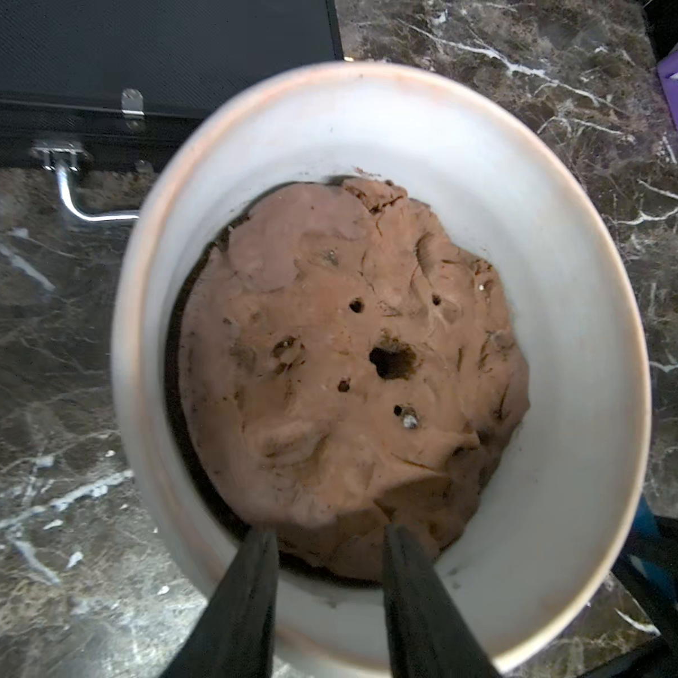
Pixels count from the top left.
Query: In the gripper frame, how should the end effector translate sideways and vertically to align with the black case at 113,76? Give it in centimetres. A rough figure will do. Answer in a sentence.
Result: To line the gripper up with the black case at 113,76 in its own frame, it should move 13 cm left and 11 cm up.
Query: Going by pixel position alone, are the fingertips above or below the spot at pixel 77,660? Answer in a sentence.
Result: In the image, the fingertips are above the spot at pixel 77,660.
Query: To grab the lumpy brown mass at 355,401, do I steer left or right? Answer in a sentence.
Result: The side of the gripper that the lumpy brown mass at 355,401 is on is the right.
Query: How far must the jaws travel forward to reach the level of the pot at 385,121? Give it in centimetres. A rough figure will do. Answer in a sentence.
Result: Along where the gripper points, the separation between its tips and the pot at 385,121 is 12 cm.
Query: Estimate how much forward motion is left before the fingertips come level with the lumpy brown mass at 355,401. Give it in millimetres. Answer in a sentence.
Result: Along the gripper's pointing direction, the lumpy brown mass at 355,401 lies ahead of the fingertips by 77 mm.
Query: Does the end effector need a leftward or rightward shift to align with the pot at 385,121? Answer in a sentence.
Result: In the photo, the pot at 385,121 is found to the right of the gripper.
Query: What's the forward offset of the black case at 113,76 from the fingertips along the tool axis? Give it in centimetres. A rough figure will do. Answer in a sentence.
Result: For the fingertips to be even with the black case at 113,76, the arm must advance 21 cm.
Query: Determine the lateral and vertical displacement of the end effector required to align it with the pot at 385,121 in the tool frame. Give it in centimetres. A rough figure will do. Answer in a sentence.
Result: To line the gripper up with the pot at 385,121 in its own frame, it should move 2 cm right and 9 cm up.
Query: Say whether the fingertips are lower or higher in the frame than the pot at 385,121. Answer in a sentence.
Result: The fingertips are lower in the frame.
